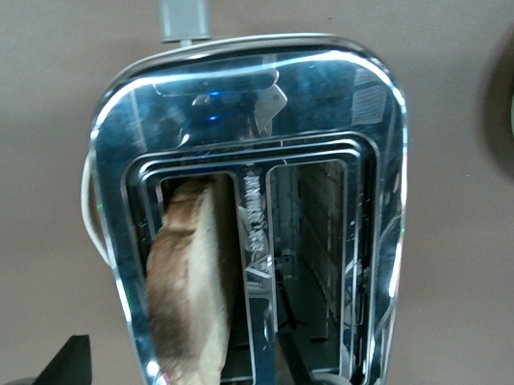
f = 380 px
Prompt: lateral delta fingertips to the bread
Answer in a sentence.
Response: For the fingers to line up with the bread, the hand should shift 0.5 centimeters to the right.

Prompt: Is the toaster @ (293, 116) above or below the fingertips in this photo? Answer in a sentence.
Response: In the photo, the toaster @ (293, 116) is above the fingertips.

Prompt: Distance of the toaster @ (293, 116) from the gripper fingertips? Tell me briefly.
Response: The toaster sits 11.2 centimeters from the gripper's fingertips.

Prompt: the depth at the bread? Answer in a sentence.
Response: By my estimate, the bread is 16.4 centimeters from the camera.

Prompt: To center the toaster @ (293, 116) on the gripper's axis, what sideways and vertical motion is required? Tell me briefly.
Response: It's 4.8 centimeters to the right and 10.1 centimeters up.

